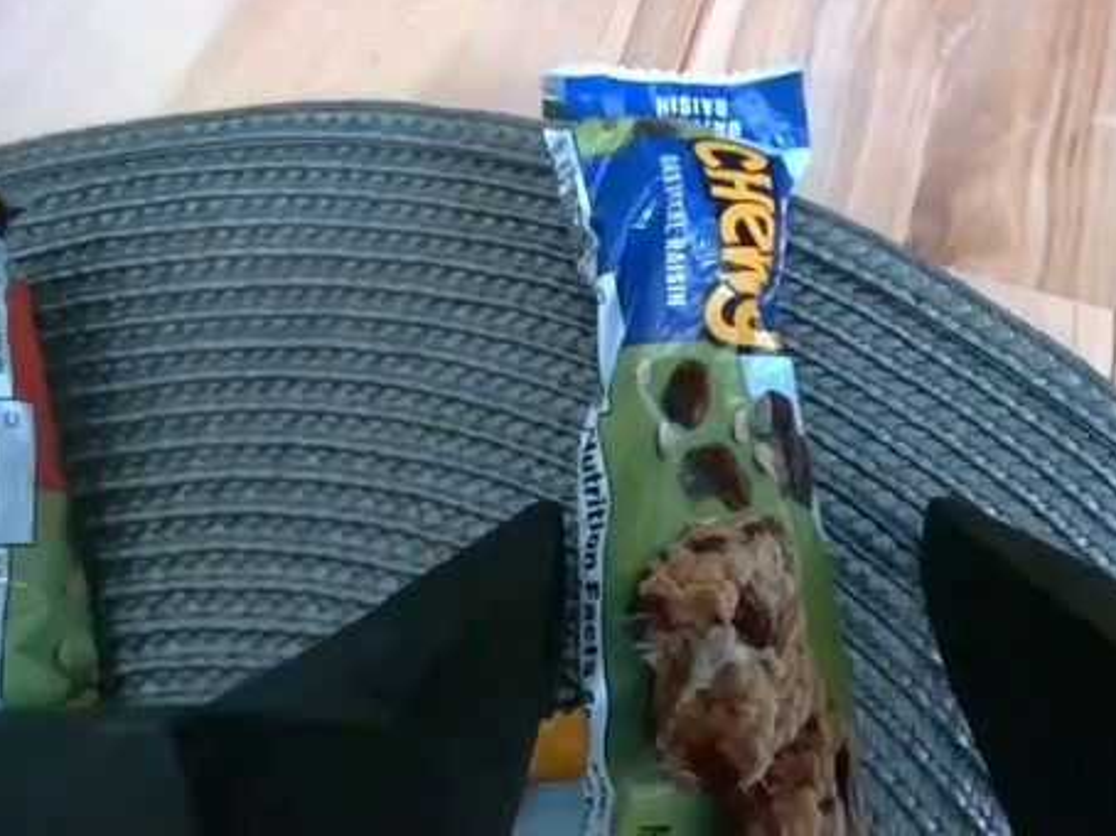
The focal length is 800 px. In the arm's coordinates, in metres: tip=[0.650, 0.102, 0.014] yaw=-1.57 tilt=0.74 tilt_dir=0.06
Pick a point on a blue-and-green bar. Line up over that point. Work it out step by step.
Blue-and-green bar: pixel (706, 419)
Where the gripper would land: (745, 530)
Offset right in the image ≈ -0.005 m
Offset up in the image ≈ 0.010 m
Image right, in the arm's axes = (cos(yaw), sin(yaw)) = (cos(-1.57), sin(-1.57)) = (0.001, -1.000)
Image up, in the arm's axes = (-sin(yaw), cos(yaw)) = (1.000, 0.001)
Move = offset right × image right + offset up × image up = -0.005 × (0.001, -1.000) + 0.010 × (1.000, 0.001) = (0.010, 0.005) m
Goal = tip + move = (0.650, 0.102) + (0.010, 0.005) = (0.660, 0.107) m
Distance to move = √(0.010² + 0.005²) = 0.011 m
Already lined up (within 0.02 m)? 0.011 < 0.02, so yes
